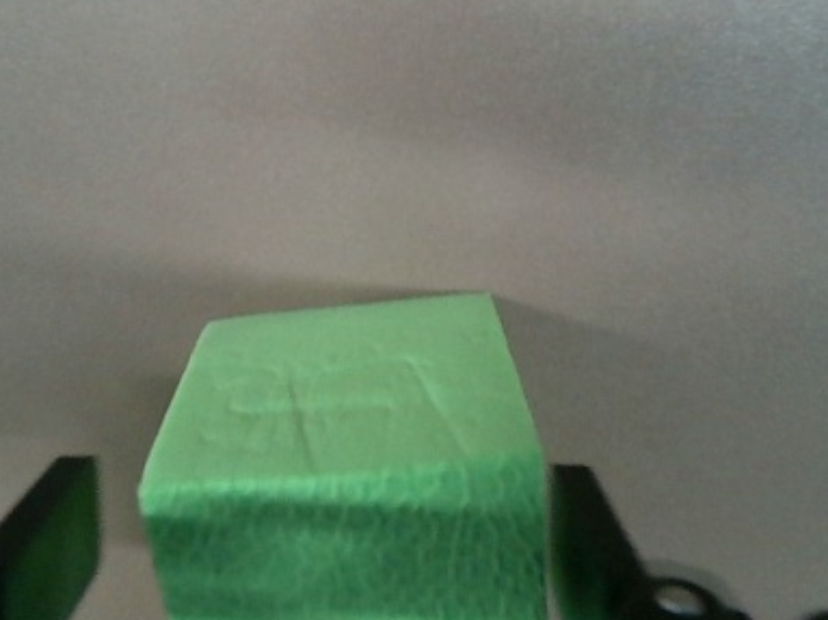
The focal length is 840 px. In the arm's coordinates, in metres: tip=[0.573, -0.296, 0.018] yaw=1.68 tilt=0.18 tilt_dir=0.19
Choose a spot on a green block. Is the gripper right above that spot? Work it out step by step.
Green block: at (342, 489)
Where the gripper would land: (323, 511)
Offset right in the picture ~ 0.005 m
Offset up in the picture ~ 0.031 m
Picture right, in the arm's axes = (cos(yaw), sin(yaw)) = (cos(1.68), sin(1.68)) = (-0.109, 0.994)
Picture up, in the arm's axes = (-sin(yaw), cos(yaw)) = (-0.994, -0.109)
Move = offset right * picture right + offset up * picture up = 0.005 * (-0.109, 0.994) + 0.031 * (-0.994, -0.109) = (-0.031, 0.002) m
Target = tip + move = (0.573, -0.296) + (-0.031, 0.002) = (0.542, -0.294) m
Distance to move = sqrt((-0.031)**2 + 0.002**2) = 0.031 m
Lined up (within 0.02 m)? 0.031 >= 0.02, so no
